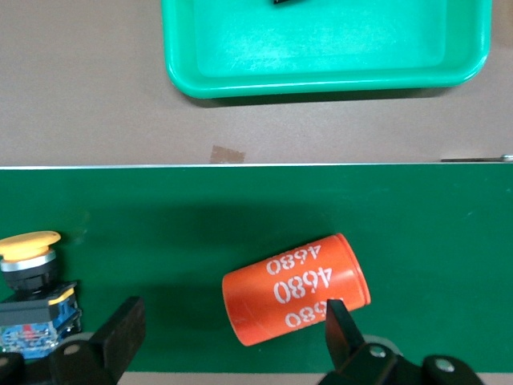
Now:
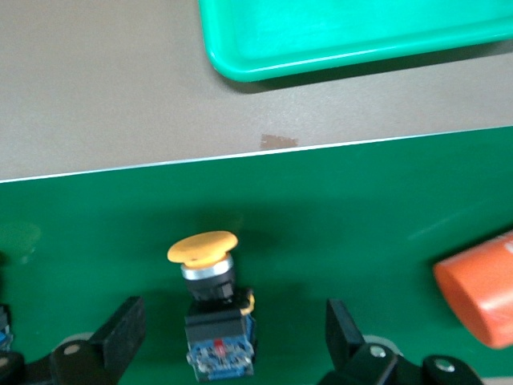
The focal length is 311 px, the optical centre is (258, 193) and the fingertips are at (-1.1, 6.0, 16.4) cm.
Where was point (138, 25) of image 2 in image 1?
[107, 33]
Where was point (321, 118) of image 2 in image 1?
[268, 136]
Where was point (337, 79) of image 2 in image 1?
[285, 103]
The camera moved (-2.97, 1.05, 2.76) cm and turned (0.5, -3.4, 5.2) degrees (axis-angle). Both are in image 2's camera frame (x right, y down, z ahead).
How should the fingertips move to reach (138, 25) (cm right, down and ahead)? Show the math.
Same point in image 1: (107, 33)
Lens distortion: small
Corrected for the turn = (107, 33) rotated by (-0.5, 3.4, -5.2) degrees = (117, 54)
Disparity in y = 54 − 25 = 29 px
Pixels from centre = 54 − 193 = -139 px
Depth = (focal length × move down − pixels from centre × move ahead) ÷ disparity = (311 × 1.05 − (-139) × 2.76) ÷ 29 = (326.55 − (-383.64)) ÷ 29 = 710.19 ÷ 29 = 24.5 cm
Right of the camera ≈ -9.6 cm
Down from the camera ≈ -13.4 cm
Offset = (right, down, depth) − fingertips = (-9.6, -13.4, 24.5) − (-1.1, 6.0, 16.4) = (-8.5, -19.4, 8.1) cm
Would closing now pinch that exact spot? no
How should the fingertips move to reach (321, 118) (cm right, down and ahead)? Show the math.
Same point in image 1: (268, 136)
Lens distortion: small
Corrected for the turn = (268, 136) rotated by (-0.5, 3.4, -5.2) degrees = (281, 137)
Disparity in x = 281 − 321 = -40 px
Pixels from centre = 281 − 258 = 23 px
Depth = (focal length × move right − pixels from centre × move ahead) ÷ disparity = (311 × (-2.97) − 23 × 2.76) ÷ (-40) = (-923.67 − 63.48) ÷ (-40) = -987.15 ÷ (-40) = 24.7 cm
Right of the camera = (x − centre x) × depth ÷ focal length = (321 − 258) × 24.7 ÷ 311 = 5.0 cm
Down from the camera = (y − centre y) × depth ÷ focal length = (118 − 193) × 24.7 ÷ 311 = -6.0 cm
Offset = (right, down, depth) − fingertips = (5.0, -6.0, 24.7) − (-1.1, 6.0, 16.4) = (6.1, -12.0, 8.3) cm
Would closing now pinch that exact spot? no
